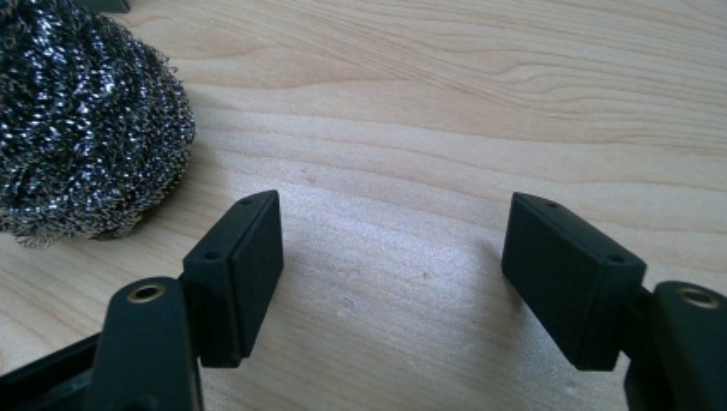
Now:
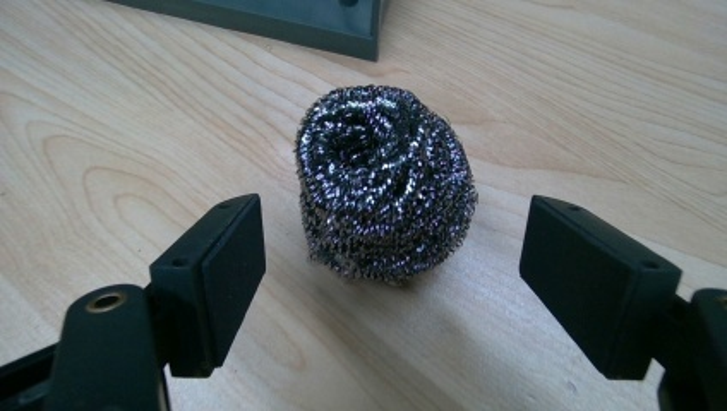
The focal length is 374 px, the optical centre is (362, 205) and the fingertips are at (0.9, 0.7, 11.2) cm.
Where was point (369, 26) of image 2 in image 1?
out of view
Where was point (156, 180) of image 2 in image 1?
out of view
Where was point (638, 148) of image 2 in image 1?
[418, 45]
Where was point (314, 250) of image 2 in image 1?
out of view
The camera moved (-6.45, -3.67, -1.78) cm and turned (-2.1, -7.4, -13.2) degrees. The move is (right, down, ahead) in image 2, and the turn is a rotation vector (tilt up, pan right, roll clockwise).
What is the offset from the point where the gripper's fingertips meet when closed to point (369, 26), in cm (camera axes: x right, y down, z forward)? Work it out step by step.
In image 1: out of view, so can't triangulate
Depth ≈ 17.6 cm
Right of the camera = (x - centre x) · depth / focal length = (369 - 362) · 17.6 / 374 = 0.3 cm
Down from the camera = (y - centre y) · depth / focal length = (26 - 205) · 17.6 / 374 = -8.4 cm
From the fingertips = (right, down, depth) - fingertips = (0.3, -8.4, 17.6) - (0.9, 0.7, 11.2) = (-0.6, -9.1, 6.4) cm
If I closed now, would that point be between the fingertips? no
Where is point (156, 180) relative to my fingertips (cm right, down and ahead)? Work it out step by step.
In image 1: out of view, so can't triangulate
Depth ≈ 15.7 cm
Right of the camera = (x - centre x) · depth / focal length = (156 - 362) · 15.7 / 374 = -8.6 cm
Down from the camera = (y - centre y) · depth / focal length = (180 - 205) · 15.7 / 374 = -1.0 cm
From the fingertips = (right, down, depth) - fingertips = (-8.6, -1.0, 15.7) - (0.9, 0.7, 11.2) = (-9.5, -1.7, 4.5) cm
If I closed now, would that point be between the fingertips? no
